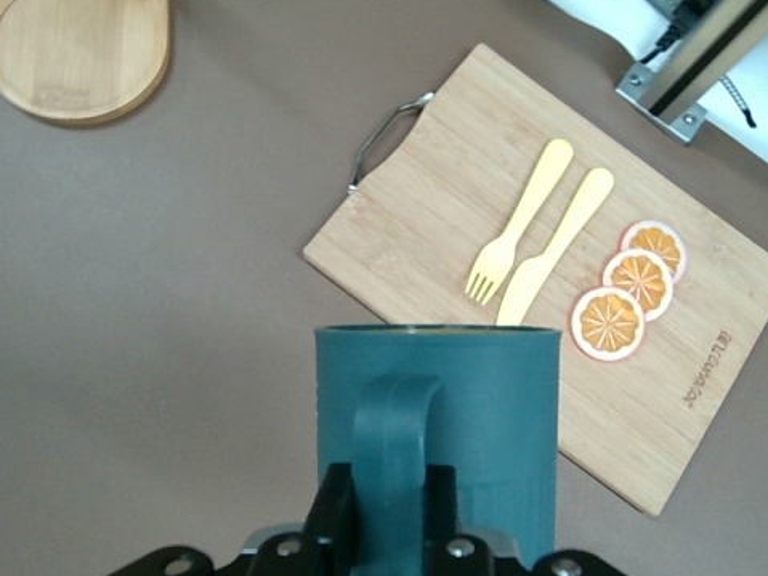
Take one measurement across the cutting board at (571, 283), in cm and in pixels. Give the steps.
Actual size ≈ 32.3 cm
Opposite edges: (395, 153), (724, 396)
Apparent size = √((724 − 395)² + (396 − 153)²) = 409 px
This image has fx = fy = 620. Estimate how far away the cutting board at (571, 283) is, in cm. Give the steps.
Depth = focal length × actual size / apparent size = 620 × 32.3 / 409 = 49.0 cm
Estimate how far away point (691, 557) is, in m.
0.466
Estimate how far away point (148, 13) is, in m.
0.499
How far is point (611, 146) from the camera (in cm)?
52.0
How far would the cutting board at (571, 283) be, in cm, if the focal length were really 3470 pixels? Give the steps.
Depth = focal length × actual size / apparent size = 3470 × 32.3 / 409 = 274.0 cm
